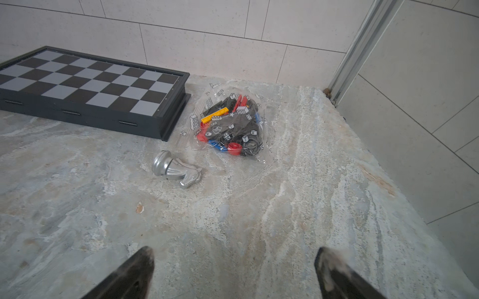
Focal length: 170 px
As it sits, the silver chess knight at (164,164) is 3 centimeters tall.
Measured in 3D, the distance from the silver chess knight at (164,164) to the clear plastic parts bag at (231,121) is 11 centimeters.
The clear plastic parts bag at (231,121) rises 4 centimeters from the countertop.
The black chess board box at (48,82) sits 23 centimeters from the camera.
